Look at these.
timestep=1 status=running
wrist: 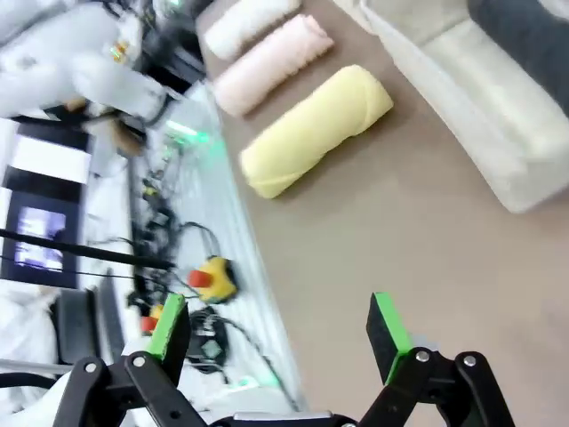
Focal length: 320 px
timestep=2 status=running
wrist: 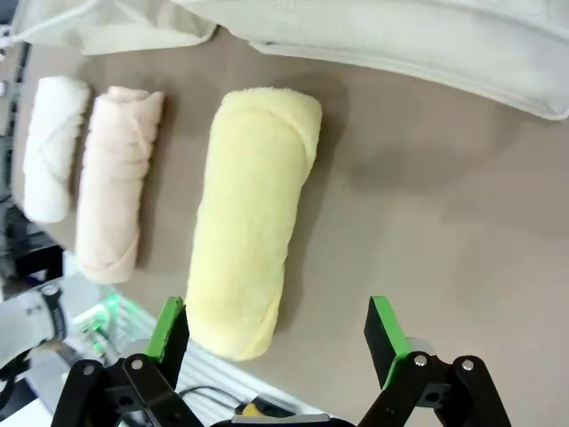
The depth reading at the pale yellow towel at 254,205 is 0.214 m.
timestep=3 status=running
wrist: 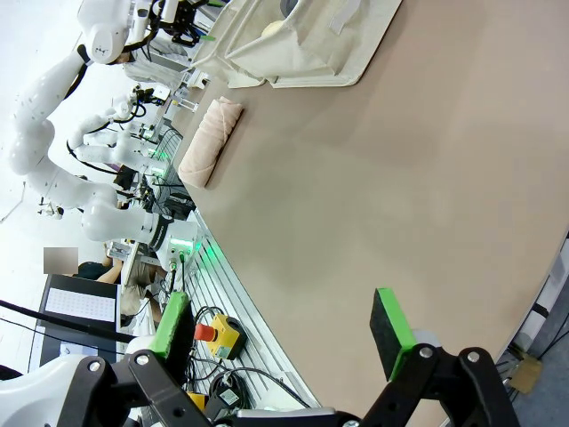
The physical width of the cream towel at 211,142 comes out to 0.073 m.
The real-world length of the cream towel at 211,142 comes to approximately 0.218 m.
